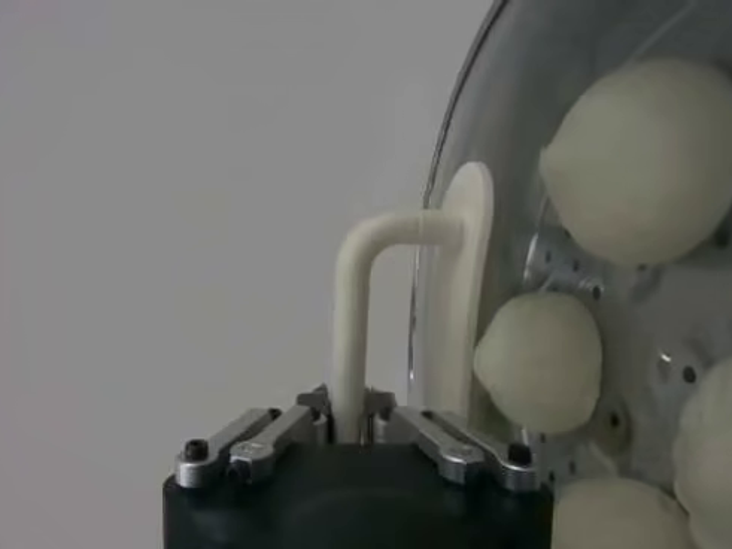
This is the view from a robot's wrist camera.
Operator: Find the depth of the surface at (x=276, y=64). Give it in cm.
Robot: Around 46.2 cm
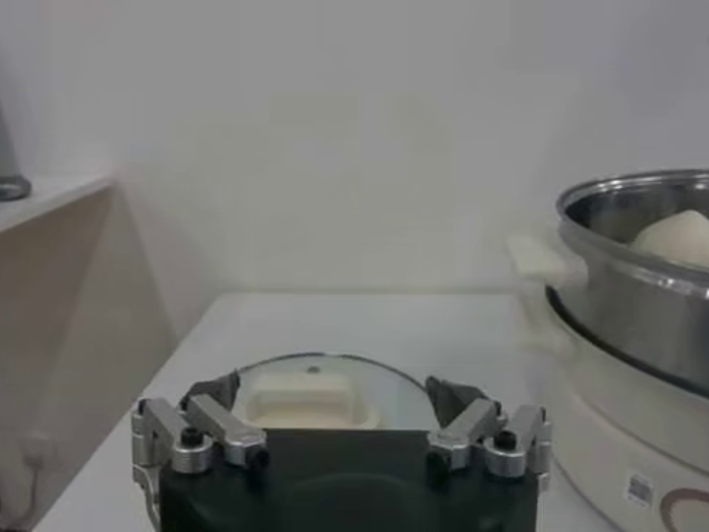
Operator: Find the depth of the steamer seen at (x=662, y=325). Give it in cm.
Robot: Around 28.1 cm
